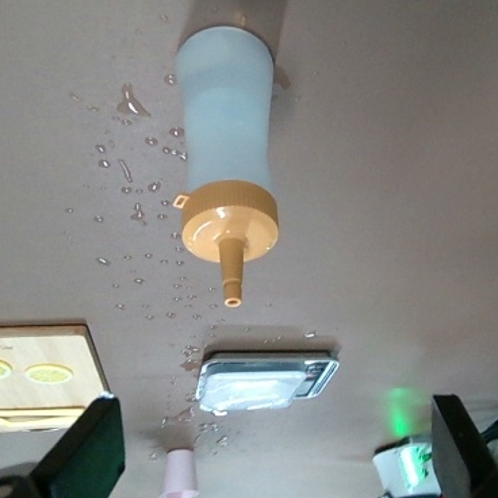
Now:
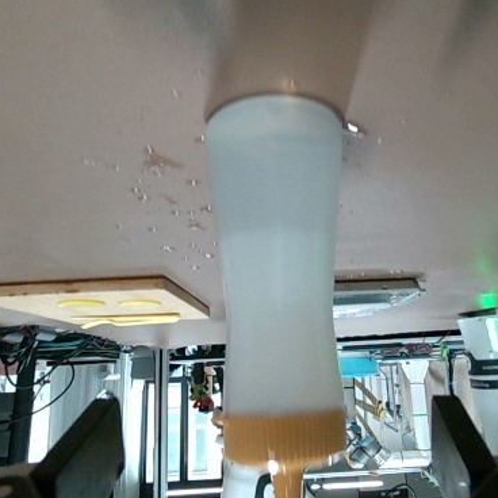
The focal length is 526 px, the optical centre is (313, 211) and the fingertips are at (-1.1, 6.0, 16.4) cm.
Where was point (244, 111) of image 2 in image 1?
[209, 34]
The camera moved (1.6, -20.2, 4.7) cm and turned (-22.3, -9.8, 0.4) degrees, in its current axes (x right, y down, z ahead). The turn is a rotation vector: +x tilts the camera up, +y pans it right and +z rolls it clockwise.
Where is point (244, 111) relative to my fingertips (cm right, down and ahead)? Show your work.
Same point in image 1: (209, 34)
Lens distortion: small
With the camera's turn undone = (209, 34) rotated by (22.3, 9.8, -0.4) degrees = (285, -236)
Disparity in y = -236 - 111 = -347 px
Pixels from centre = -236 - 211 = -447 px
Depth = (focal length * move down - pixels from centre * move ahead) / disparity = (526 * (-20.2) - (-447) * 4.7) / (-347) = (-10625.2 - (-2100.9)) / (-347) = -8524.3 / (-347) = 24.6 cm
Right of the camera = (x - centre x) * depth / focal length = (244 - 313) * 24.6 / 526 = -3.2 cm
Down from the camera = (y - centre y) * depth / focal length = (111 - 211) * 24.6 / 526 = -4.7 cm
From the fingertips = (right, down, depth) - fingertips = (-3.2, -4.7, 24.6) - (-1.1, 6.0, 16.4) = (-2.1, -10.7, 8.2) cm
Between the fingers? no
